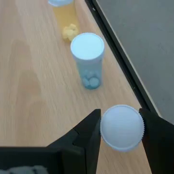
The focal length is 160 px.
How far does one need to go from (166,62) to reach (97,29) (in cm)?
117.4

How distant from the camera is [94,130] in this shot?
73mm

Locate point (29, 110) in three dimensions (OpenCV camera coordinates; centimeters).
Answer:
(-5.9, 2.5, 16.9)

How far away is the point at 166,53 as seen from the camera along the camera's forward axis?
1228 millimetres

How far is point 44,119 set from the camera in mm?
164

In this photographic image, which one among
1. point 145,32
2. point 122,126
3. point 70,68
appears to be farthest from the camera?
point 145,32

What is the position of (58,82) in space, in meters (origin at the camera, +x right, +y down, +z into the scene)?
(-0.031, -0.005, 0.179)

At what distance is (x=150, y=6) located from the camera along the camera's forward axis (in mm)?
1446

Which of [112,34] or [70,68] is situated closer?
[70,68]

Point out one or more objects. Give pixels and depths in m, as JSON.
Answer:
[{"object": "bottle", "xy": [122, 126], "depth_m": 0.089}]

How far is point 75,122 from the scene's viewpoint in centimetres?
16.0

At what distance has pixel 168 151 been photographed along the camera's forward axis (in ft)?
0.203

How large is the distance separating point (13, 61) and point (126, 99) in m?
0.139

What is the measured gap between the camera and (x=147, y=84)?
1.134 m

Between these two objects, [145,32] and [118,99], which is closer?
[118,99]

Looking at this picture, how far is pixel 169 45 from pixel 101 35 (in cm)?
128.9

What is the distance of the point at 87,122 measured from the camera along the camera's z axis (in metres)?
0.082

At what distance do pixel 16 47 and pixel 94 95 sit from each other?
0.117m
